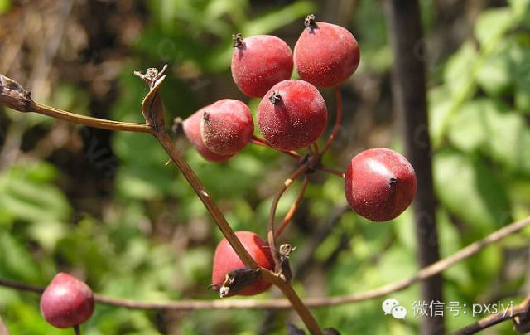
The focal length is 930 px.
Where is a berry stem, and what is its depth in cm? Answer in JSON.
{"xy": [204, 196], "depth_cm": 12.9}
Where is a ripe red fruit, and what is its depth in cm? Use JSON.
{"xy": [379, 184], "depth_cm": 13.5}
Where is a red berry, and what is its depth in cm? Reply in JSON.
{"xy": [325, 54], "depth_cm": 14.7}
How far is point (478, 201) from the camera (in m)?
0.212
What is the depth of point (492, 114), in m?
0.221
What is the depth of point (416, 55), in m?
0.191
